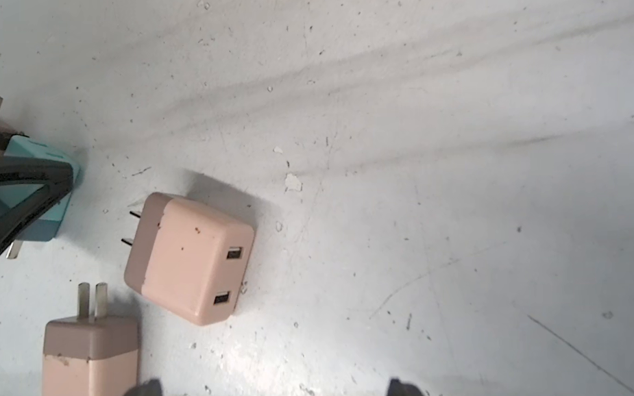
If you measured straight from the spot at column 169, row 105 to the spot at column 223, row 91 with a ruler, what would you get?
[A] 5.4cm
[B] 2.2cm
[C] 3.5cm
[C]

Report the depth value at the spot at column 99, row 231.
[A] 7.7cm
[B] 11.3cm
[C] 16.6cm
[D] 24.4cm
[D]

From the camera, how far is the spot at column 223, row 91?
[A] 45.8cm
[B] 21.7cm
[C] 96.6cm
[B]

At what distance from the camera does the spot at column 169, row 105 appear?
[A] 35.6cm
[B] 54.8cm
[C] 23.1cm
[C]

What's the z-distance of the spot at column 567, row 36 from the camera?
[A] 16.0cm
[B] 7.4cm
[A]

